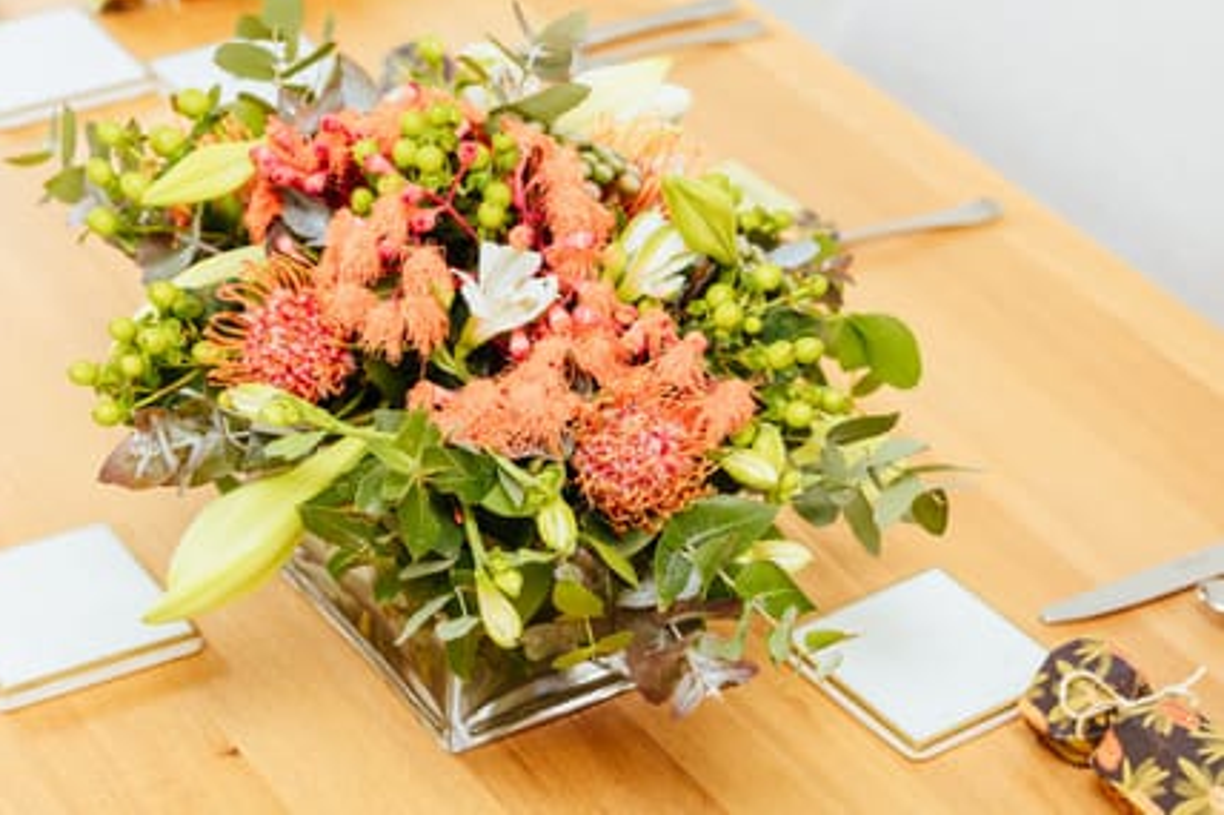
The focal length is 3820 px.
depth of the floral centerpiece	1.74m
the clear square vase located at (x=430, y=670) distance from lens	1.78m
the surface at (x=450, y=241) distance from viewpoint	1.76m
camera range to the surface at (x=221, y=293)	1.74m
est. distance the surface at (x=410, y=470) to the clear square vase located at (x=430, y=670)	0.17m
